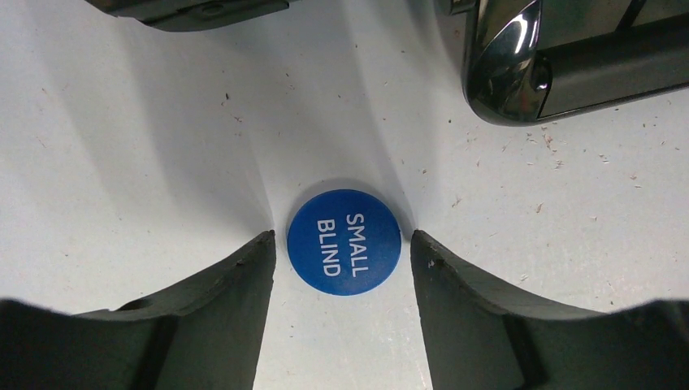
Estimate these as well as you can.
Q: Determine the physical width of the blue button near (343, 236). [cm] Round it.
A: 5cm.
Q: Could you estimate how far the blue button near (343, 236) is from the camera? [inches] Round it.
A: 6in.
